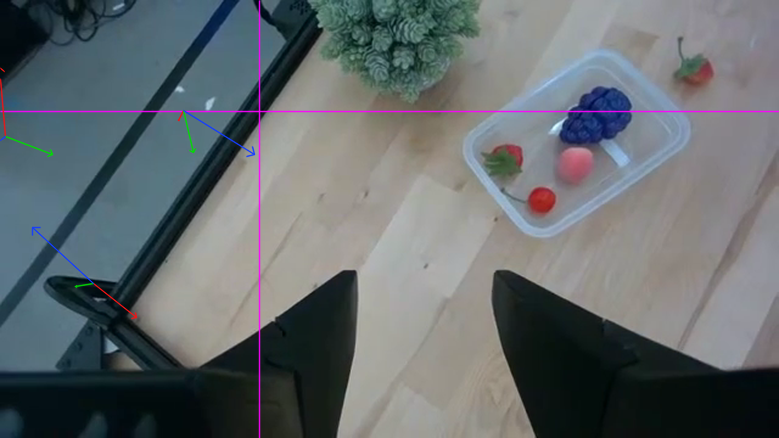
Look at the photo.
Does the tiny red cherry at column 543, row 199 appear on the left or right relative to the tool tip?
right
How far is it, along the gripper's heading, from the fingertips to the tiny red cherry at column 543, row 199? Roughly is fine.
26cm
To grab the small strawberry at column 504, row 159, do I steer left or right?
right
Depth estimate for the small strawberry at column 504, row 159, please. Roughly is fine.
38cm
